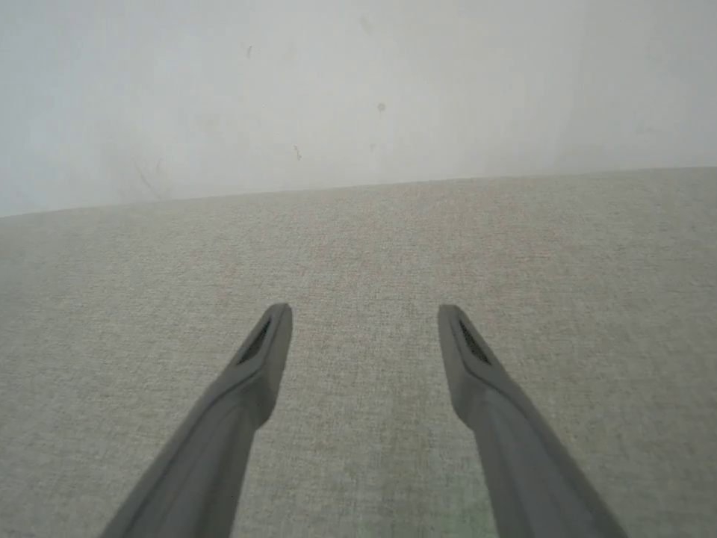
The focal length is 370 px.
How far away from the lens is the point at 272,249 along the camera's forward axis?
0.255m

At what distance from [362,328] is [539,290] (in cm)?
9.1

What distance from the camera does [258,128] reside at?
0.489m

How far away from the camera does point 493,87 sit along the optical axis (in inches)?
15.93

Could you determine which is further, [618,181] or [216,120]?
[216,120]

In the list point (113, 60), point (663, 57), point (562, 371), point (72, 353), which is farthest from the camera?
point (113, 60)

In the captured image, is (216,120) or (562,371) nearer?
(562,371)

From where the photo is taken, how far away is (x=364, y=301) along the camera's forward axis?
0.639 ft

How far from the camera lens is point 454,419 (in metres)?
0.136

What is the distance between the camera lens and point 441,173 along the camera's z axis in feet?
1.568

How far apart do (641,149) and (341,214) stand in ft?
1.219

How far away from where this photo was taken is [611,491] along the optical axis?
110 millimetres

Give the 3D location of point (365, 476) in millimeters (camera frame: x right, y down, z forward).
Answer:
(2, 70, 125)

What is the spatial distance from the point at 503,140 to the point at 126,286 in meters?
0.412

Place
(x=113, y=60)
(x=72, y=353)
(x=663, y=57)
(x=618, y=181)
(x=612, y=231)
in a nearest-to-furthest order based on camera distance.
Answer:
(x=72, y=353), (x=612, y=231), (x=618, y=181), (x=663, y=57), (x=113, y=60)

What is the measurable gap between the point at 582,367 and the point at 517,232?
4.24 inches

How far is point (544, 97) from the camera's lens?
401 millimetres

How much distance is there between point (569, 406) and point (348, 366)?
8.7 cm

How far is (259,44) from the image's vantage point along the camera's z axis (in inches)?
16.69

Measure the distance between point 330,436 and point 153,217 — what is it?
300 mm

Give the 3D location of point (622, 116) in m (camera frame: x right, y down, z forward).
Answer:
(0.292, -0.169, 0.396)

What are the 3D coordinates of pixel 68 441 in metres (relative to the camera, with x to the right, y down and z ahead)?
(-0.121, 0.072, 0.153)

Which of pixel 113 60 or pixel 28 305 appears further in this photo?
pixel 113 60
